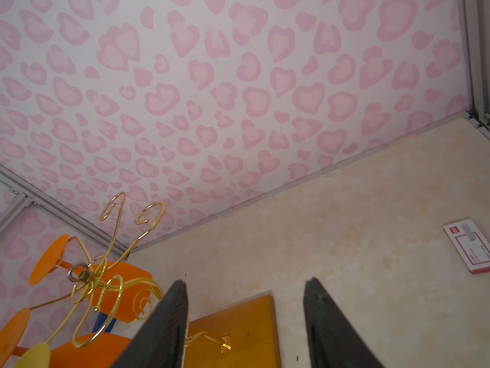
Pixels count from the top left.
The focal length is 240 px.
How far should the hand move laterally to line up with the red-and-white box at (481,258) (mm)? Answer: Right 341mm.
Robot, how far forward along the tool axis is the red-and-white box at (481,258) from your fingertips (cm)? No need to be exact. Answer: 19cm.
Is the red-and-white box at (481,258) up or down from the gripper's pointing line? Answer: Down.
